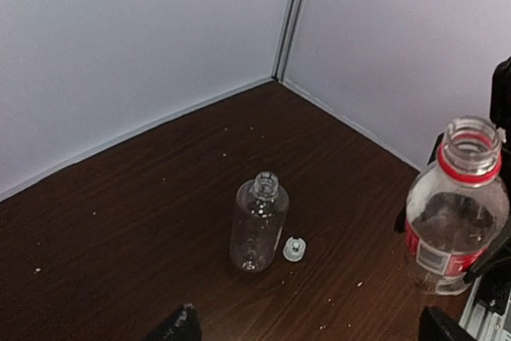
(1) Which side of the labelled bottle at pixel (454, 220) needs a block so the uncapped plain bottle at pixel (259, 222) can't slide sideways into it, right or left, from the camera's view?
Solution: left
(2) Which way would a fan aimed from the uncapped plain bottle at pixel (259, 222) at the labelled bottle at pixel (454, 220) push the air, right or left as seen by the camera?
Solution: right
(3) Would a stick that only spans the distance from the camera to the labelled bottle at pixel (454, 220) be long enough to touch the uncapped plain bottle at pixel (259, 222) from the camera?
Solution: no
